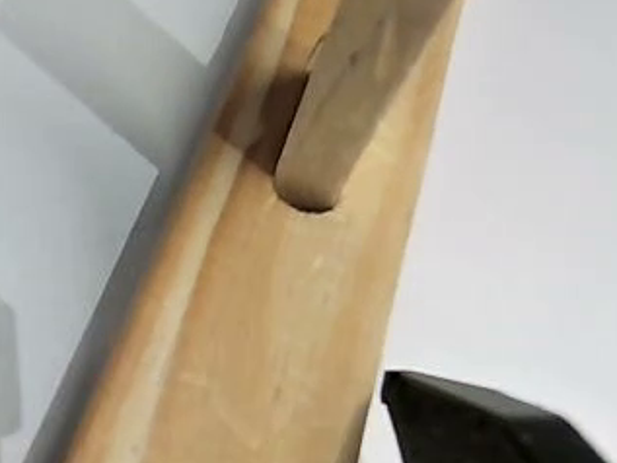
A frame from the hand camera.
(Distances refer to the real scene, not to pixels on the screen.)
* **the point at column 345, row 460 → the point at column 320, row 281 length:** 3cm
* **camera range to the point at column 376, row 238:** 11cm
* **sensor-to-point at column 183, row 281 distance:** 9cm
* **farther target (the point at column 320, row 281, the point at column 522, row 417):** the point at column 320, row 281
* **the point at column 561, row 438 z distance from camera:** 7cm
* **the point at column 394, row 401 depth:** 10cm
